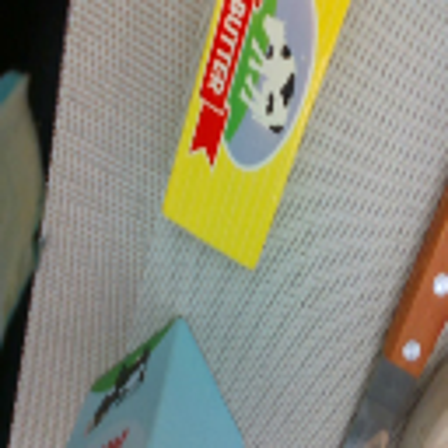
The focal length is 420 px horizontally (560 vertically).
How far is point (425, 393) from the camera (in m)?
0.19
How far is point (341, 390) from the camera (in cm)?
18.8
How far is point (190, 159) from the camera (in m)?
0.13
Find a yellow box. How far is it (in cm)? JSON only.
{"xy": [264, 64], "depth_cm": 13.0}
